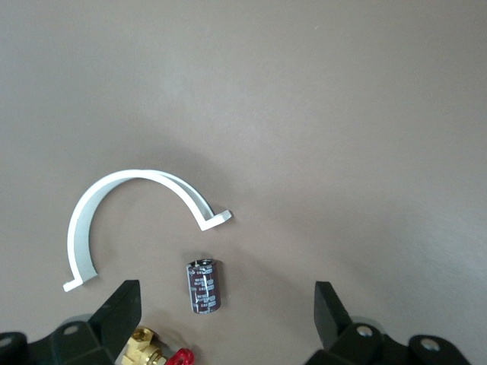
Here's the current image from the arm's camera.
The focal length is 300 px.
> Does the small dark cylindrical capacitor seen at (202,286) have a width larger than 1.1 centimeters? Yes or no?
Yes
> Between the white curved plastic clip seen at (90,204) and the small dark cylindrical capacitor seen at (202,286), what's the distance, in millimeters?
150 millimeters
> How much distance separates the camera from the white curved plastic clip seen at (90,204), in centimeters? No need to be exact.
31 centimeters
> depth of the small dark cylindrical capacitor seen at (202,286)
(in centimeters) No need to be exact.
28 centimeters
